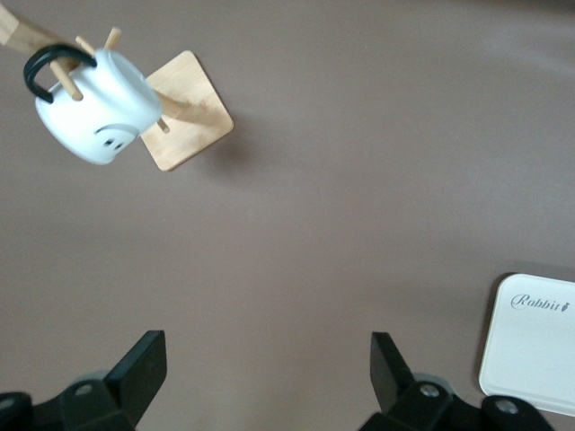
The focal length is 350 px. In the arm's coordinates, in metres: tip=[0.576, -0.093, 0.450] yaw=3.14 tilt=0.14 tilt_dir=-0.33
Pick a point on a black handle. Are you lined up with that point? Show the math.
Black handle: at (48, 53)
Going straight down, the gripper lands at: (319, 242)
Offset right in the image ≈ -0.218 m
Offset up in the image ≈ 0.208 m
Image right, in the arm's axes = (cos(yaw), sin(yaw)) = (cos(3.14), sin(3.14)) = (-1.000, 0.002)
Image up, in the arm's axes = (-sin(yaw), cos(yaw)) = (-0.002, -1.000)
Move = offset right × image right + offset up × image up = -0.218 × (-1.000, 0.002) + 0.208 × (-0.002, -1.000) = (0.218, -0.208) m
Goal = tip + move = (0.576, -0.093) + (0.218, -0.208) = (0.794, -0.301) m
Length of the move = √(0.218² + (-0.208)²) = 0.301 m
Lined up (within 0.02 m)? 0.301 ≥ 0.02, so no
